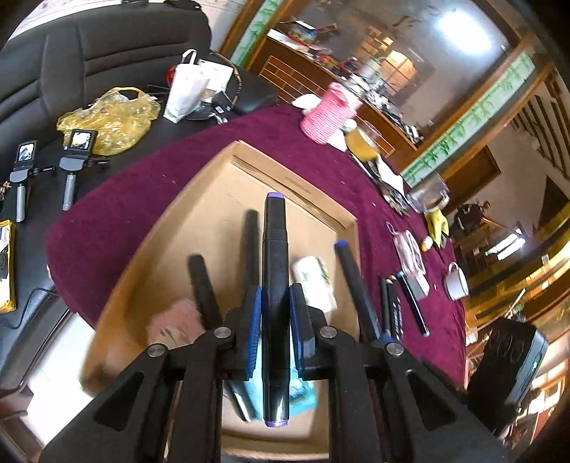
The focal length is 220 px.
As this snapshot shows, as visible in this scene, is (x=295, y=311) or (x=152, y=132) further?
(x=152, y=132)

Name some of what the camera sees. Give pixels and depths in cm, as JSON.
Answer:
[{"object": "purple-capped marker", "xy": [275, 285], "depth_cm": 11.7}, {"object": "cardboard box", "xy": [185, 214], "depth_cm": 20.2}]

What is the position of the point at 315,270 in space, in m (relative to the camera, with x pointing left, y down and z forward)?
(-0.041, 0.035, 0.214)

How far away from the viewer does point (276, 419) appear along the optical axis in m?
0.09

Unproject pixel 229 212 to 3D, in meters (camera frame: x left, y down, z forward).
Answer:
(0.050, -0.024, 0.239)

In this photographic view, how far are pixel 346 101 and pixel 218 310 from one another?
43.1cm

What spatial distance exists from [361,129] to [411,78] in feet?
3.49

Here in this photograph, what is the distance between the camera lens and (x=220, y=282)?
0.19 m

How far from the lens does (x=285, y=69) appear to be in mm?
1071

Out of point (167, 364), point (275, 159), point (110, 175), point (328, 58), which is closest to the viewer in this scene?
point (167, 364)

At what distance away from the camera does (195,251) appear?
19.4cm

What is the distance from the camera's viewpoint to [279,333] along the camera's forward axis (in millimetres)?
106

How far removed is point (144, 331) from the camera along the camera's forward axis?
0.13 meters

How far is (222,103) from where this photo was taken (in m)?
0.87

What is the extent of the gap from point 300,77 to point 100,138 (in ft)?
3.69

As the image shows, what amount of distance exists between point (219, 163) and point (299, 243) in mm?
135

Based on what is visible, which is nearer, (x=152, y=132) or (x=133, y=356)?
(x=133, y=356)

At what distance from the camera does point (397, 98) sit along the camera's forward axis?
1.10m
